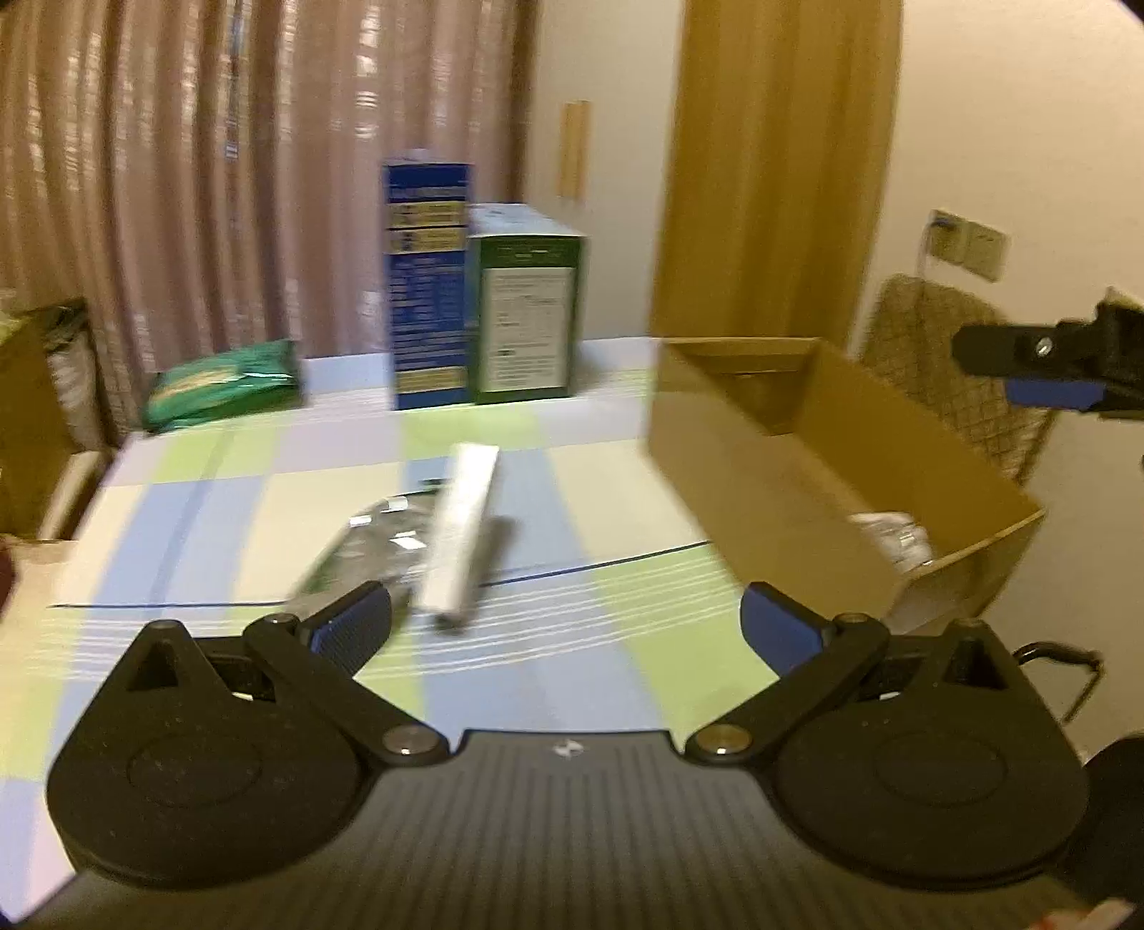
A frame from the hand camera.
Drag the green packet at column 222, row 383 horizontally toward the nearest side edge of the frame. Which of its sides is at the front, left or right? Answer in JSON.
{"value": "left"}
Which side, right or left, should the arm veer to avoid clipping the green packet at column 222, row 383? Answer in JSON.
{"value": "right"}
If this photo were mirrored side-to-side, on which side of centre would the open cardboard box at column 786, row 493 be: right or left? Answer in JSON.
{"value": "left"}
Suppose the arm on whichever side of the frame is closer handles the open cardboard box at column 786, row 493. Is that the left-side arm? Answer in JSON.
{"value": "no"}
